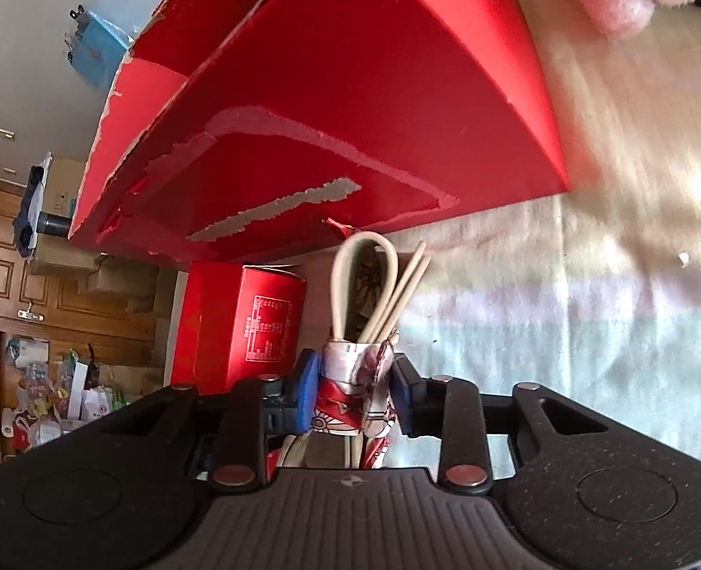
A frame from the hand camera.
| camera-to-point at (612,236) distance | 109 millimeters |
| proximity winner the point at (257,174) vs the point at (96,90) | The point at (257,174) |
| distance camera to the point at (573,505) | 46 millimeters |
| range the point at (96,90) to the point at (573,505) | 1039 millimeters |
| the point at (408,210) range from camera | 148 millimeters |
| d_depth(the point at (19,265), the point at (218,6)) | 1338 millimeters |
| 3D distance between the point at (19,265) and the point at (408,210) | 2265 millimeters |
